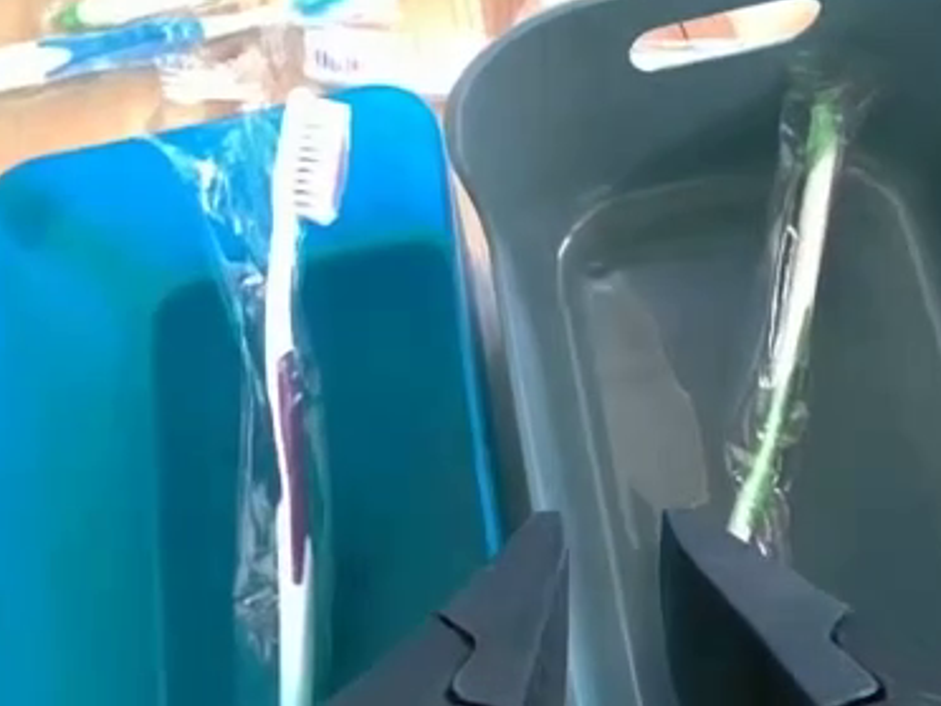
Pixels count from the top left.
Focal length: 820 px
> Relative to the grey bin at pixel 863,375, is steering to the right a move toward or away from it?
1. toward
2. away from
1. toward
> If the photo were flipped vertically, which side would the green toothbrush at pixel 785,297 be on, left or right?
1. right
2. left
1. right
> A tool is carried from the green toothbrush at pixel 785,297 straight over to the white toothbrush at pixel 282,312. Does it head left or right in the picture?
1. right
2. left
2. left
